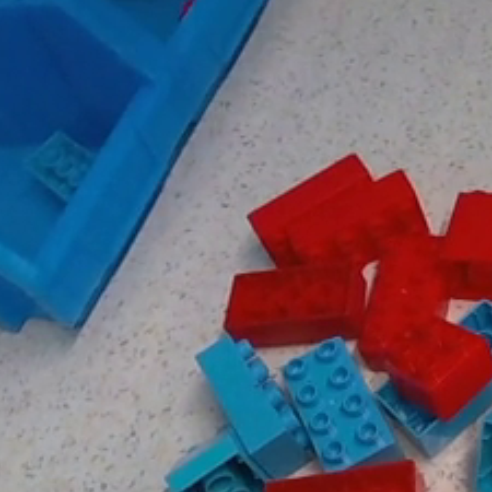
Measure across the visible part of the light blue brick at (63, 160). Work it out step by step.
Real size ≈ 3.3 cm
Endpoints: (44, 185), (77, 144)
Apparent size = √((77 - 44)² + (185 - 144)²) = 53 px
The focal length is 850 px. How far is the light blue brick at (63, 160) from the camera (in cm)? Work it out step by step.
Depth = focal length · real size / apparent size = 850 · 3.3 / 53 = 52.9 cm
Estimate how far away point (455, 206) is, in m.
0.388
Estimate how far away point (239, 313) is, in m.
0.408
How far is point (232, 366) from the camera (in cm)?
38.1
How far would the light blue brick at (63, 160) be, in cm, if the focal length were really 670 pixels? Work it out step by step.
Depth = focal length · real size / apparent size = 670 · 3.3 / 53 = 41.7 cm
